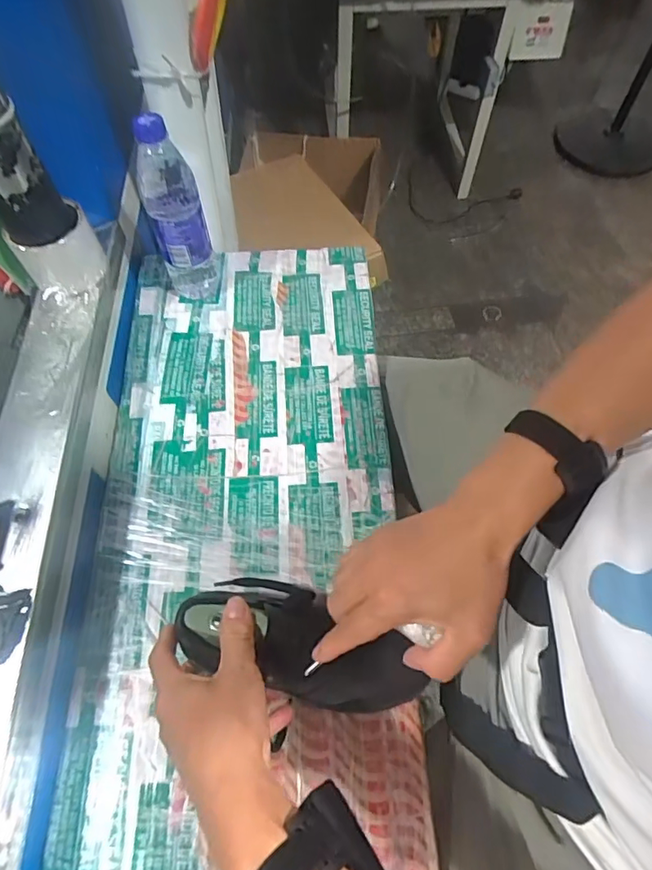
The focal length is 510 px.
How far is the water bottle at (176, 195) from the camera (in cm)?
61.0
